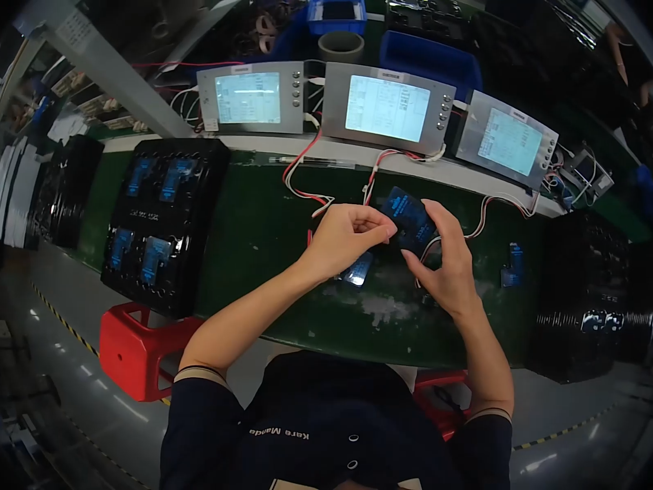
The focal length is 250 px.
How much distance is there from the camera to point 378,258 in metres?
0.36

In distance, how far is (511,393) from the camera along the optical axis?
0.26m

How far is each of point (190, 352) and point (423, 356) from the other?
0.34 m

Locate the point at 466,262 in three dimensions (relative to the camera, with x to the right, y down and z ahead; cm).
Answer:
(15.9, 2.0, 25.2)

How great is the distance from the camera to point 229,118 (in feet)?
1.21

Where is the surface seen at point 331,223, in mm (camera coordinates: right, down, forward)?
(5, -23, 268)

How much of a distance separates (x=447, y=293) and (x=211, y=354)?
0.30 meters

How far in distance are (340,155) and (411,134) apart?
0.13 meters

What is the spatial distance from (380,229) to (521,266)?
0.29m

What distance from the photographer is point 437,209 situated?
25.5 centimetres

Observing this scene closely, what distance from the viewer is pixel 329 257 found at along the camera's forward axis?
260mm

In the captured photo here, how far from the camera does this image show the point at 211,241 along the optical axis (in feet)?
1.26

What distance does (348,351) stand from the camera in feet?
1.16

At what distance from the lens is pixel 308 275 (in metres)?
0.26

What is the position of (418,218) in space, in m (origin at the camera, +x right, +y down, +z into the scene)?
(0.110, -0.033, 0.287)

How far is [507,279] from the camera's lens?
0.34 m
